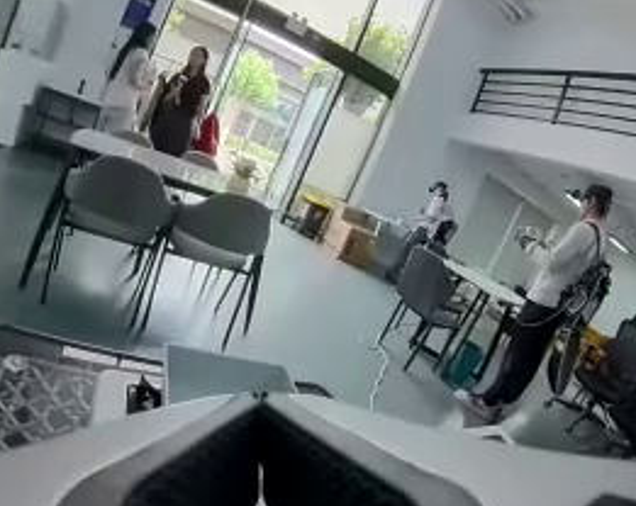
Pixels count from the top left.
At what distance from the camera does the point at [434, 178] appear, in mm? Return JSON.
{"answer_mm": 5647}
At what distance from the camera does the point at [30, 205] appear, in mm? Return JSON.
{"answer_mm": 2128}
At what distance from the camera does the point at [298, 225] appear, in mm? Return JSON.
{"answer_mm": 5209}
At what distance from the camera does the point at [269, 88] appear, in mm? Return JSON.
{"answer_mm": 4650}
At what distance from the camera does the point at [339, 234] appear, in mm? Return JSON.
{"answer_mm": 4933}
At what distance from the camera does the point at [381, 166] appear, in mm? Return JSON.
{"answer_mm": 5246}
